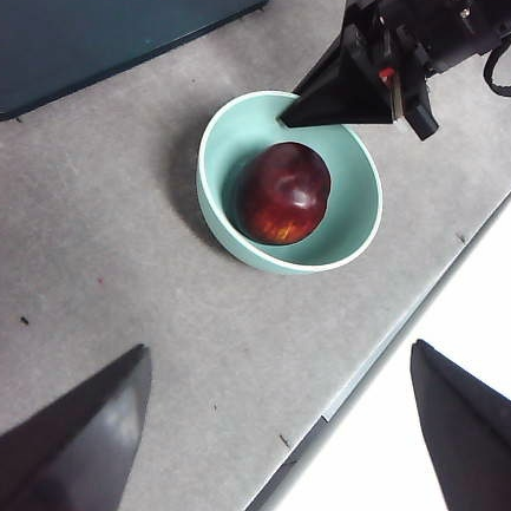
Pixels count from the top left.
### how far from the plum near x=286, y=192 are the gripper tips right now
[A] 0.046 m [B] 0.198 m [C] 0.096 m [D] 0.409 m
B

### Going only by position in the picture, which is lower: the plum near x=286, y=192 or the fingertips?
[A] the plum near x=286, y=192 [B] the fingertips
B

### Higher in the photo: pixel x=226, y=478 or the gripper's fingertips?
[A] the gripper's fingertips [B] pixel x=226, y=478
A

